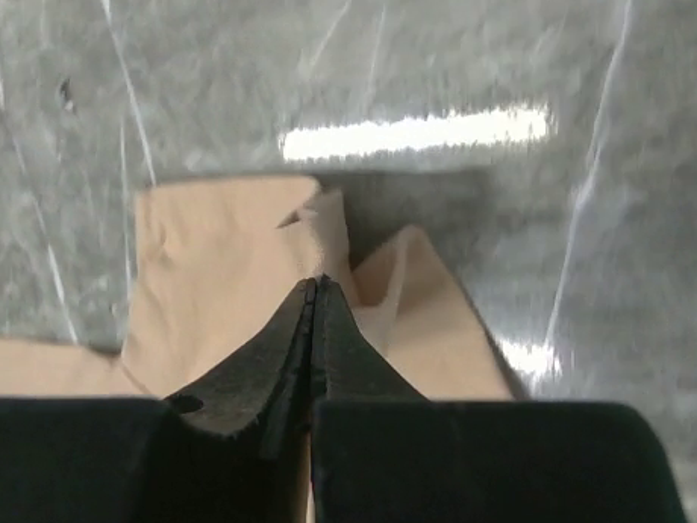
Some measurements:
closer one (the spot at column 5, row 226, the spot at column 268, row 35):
the spot at column 268, row 35
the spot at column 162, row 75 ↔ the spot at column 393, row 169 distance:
115 mm
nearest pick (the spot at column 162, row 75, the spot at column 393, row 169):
the spot at column 393, row 169
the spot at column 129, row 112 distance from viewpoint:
265 mm
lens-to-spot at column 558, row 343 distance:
193 mm
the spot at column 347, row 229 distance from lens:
222 mm
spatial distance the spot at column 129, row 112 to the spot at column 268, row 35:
87 mm
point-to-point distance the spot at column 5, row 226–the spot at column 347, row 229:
231 mm
